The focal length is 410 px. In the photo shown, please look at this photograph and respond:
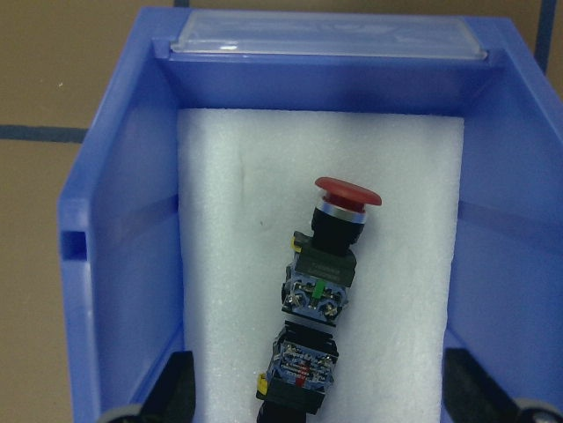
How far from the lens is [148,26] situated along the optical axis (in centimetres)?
20.5

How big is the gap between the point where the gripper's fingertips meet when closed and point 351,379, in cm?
12.0

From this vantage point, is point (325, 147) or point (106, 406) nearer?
point (106, 406)

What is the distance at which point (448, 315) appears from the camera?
25.9 cm

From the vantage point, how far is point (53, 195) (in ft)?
0.905

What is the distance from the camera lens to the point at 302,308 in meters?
0.232

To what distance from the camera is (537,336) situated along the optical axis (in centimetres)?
17.4

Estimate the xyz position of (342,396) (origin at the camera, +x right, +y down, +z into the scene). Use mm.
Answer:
(38, 119, 266)

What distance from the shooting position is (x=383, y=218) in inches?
9.89

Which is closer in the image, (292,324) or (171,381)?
(171,381)

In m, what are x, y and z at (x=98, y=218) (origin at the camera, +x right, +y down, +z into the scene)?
(-0.068, 0.002, 0.150)

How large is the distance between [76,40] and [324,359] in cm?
25.2

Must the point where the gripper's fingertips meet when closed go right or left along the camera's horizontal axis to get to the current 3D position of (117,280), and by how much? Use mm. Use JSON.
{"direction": "left", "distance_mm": 82}

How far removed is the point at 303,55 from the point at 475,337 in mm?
178

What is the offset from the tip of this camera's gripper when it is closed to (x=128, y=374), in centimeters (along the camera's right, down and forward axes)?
(-8.2, 1.4, 2.1)

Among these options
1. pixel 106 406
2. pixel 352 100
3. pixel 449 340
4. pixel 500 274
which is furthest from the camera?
pixel 449 340

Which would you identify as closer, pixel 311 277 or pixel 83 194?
pixel 83 194

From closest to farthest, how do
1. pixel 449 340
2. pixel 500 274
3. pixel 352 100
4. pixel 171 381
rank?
pixel 171 381 < pixel 500 274 < pixel 352 100 < pixel 449 340

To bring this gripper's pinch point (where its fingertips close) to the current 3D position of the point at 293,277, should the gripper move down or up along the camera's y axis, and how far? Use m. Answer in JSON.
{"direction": "up", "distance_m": 0.022}

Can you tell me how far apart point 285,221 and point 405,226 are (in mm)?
74

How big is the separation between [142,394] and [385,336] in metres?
0.149

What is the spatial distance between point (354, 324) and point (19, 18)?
0.950ft

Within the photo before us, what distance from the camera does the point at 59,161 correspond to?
0.895 ft

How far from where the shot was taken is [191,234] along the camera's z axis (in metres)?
0.250

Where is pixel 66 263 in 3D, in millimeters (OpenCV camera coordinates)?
(-77, 18, 144)

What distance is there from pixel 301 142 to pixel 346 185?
0.040 metres

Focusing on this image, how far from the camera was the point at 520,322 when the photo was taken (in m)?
0.187
